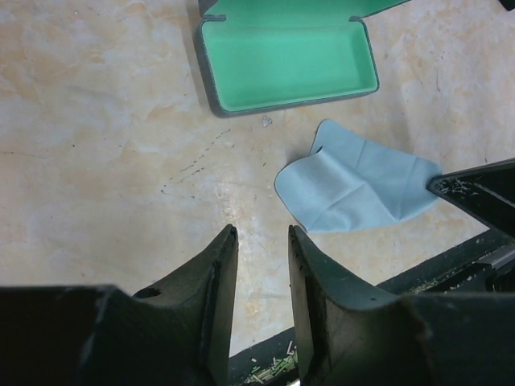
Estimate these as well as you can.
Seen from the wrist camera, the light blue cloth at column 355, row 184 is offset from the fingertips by 0.075 metres right.
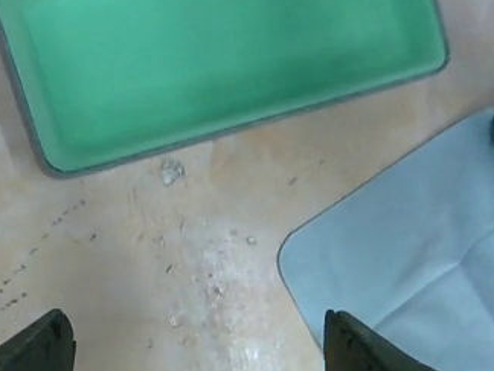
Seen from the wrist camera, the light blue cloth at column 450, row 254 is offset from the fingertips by 0.105 metres right.
